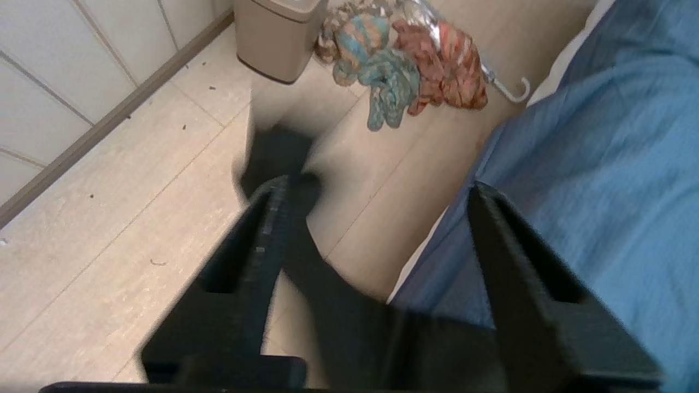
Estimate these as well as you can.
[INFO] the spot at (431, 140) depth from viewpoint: 103.0 cm.
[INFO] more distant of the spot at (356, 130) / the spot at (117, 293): The spot at (356, 130).
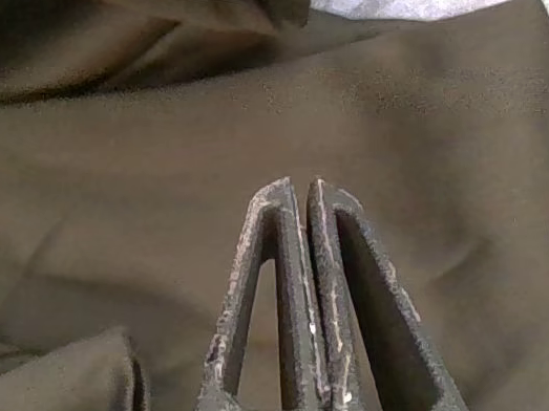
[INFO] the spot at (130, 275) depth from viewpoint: 25.0 cm.
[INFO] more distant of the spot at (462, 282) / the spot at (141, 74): The spot at (141, 74).
